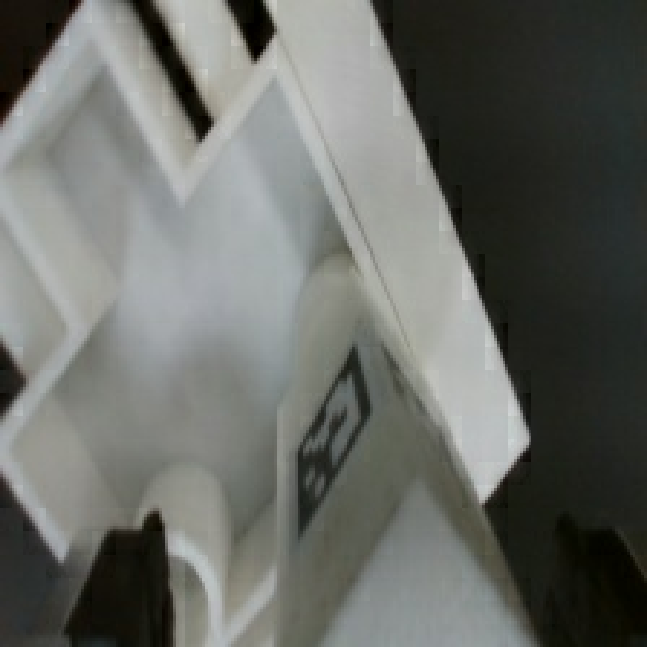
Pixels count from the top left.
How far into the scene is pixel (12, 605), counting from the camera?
6 inches
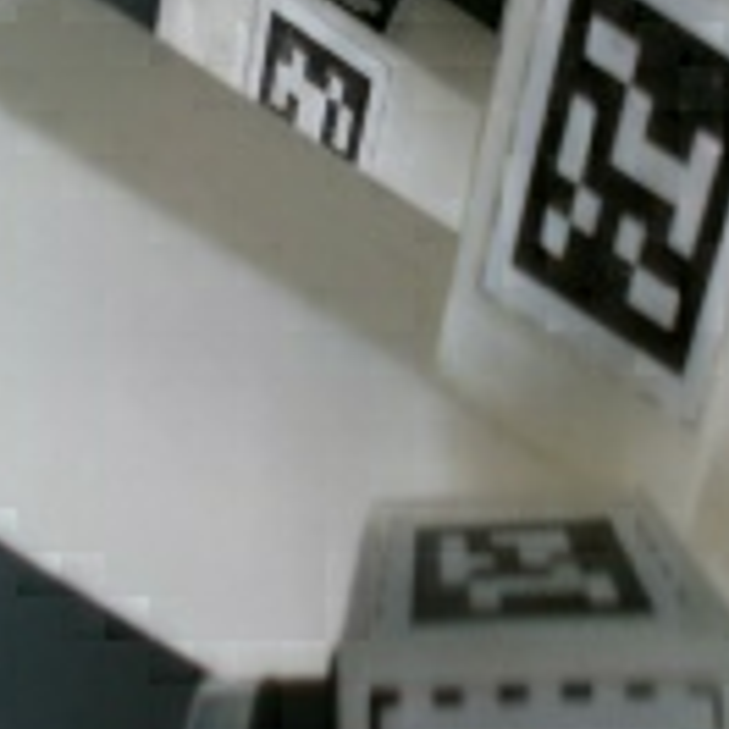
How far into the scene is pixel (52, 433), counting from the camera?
4 inches
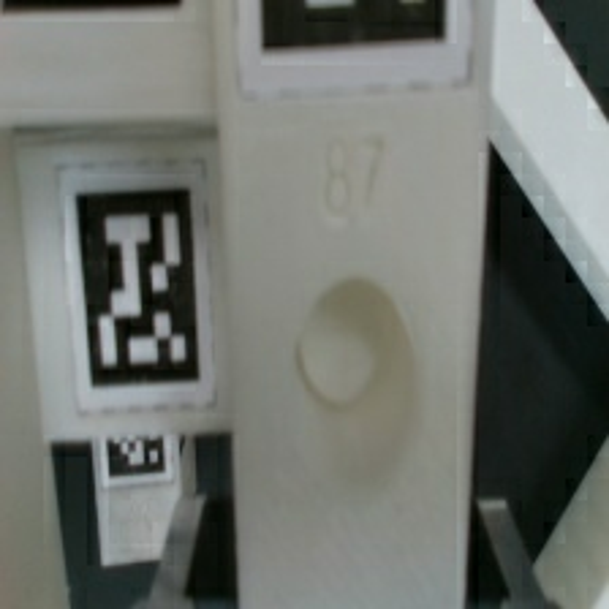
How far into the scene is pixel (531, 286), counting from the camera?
7 inches
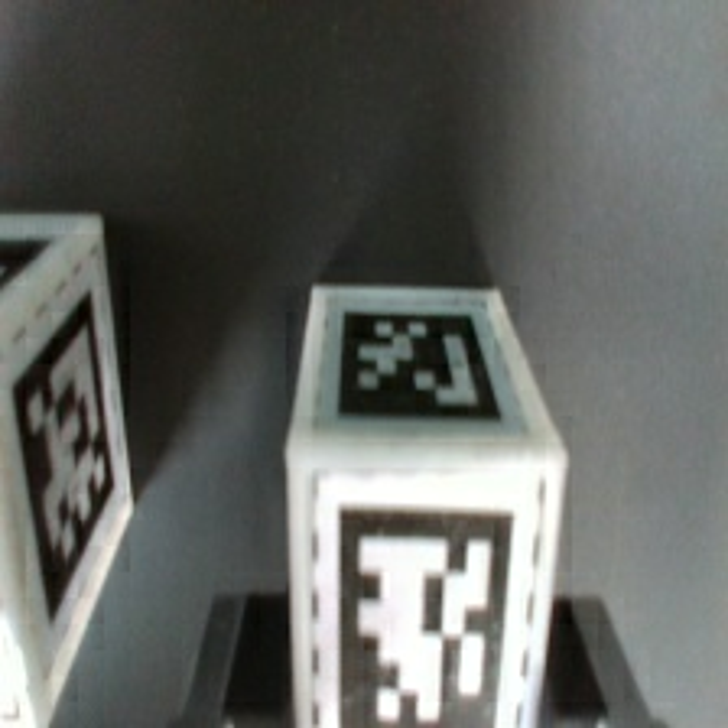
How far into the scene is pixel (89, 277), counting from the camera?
3 inches
